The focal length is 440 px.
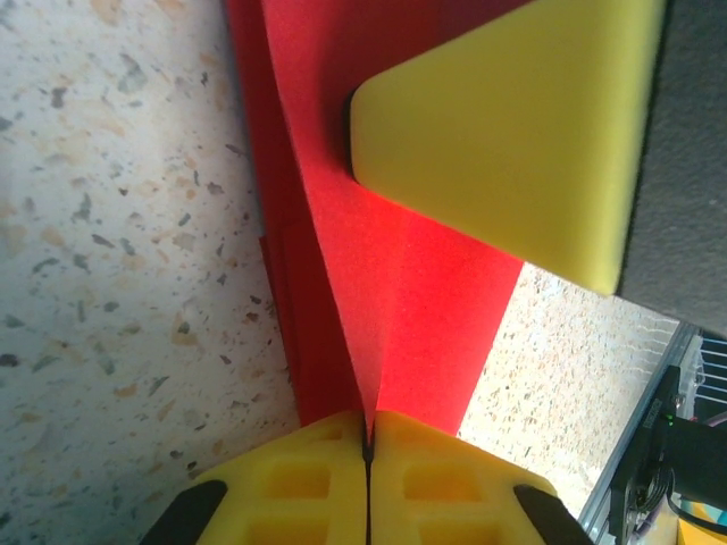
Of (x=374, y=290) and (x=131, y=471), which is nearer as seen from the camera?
(x=131, y=471)

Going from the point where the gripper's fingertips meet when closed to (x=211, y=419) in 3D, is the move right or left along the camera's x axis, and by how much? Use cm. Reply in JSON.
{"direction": "left", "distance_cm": 2.8}

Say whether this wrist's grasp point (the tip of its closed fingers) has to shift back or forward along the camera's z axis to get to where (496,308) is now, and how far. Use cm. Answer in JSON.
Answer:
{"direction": "forward", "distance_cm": 4.4}

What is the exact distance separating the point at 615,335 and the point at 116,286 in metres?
0.292

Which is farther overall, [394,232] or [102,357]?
[394,232]

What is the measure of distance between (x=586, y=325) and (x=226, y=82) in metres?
0.221

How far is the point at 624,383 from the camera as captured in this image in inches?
12.31

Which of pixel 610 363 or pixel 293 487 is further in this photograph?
pixel 610 363

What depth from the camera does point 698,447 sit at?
35.8cm

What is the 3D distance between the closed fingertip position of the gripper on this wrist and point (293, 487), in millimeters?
25

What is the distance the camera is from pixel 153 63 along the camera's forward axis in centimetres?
6.4

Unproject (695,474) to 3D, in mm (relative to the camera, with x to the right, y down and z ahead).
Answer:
(269, 163, 354)

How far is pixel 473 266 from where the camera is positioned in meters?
0.125

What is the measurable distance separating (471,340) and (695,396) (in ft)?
2.095

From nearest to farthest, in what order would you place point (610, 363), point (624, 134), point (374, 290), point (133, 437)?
point (624, 134) < point (133, 437) < point (374, 290) < point (610, 363)

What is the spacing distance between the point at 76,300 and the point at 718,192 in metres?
0.079

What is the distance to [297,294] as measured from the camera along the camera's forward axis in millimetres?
85

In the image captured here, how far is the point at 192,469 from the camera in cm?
7.7

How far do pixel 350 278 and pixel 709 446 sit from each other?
41.2 centimetres

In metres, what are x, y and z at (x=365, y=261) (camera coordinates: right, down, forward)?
(0.000, -0.002, 0.093)

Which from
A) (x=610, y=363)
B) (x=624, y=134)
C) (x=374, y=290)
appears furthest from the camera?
(x=610, y=363)

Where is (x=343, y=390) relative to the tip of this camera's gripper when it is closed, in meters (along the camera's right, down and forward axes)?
(-0.005, -0.009, 0.001)

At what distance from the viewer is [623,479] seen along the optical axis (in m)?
0.326

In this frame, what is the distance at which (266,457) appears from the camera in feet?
0.230

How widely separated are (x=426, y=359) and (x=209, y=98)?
3.26 inches

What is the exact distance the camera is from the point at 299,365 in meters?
0.088

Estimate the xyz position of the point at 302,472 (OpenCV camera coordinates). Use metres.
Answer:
(-0.010, 0.032, 0.070)
